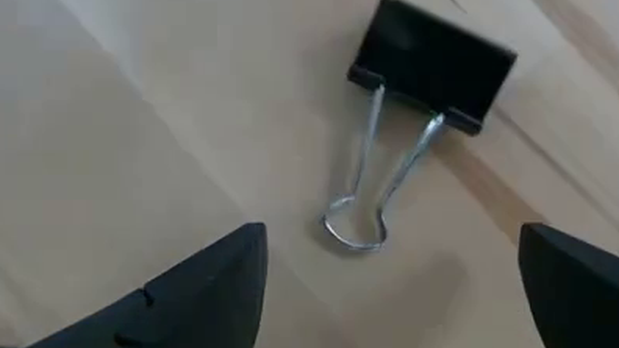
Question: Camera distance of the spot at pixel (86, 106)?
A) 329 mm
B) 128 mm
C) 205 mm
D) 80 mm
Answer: B

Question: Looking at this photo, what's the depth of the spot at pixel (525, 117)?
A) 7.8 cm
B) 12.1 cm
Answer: B

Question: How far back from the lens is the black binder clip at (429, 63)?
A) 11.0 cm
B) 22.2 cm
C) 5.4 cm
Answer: A

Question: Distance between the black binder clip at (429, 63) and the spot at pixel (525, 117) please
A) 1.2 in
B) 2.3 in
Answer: A

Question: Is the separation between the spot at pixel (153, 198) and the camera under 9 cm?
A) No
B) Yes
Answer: A

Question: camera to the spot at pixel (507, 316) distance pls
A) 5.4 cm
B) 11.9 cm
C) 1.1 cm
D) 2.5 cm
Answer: B

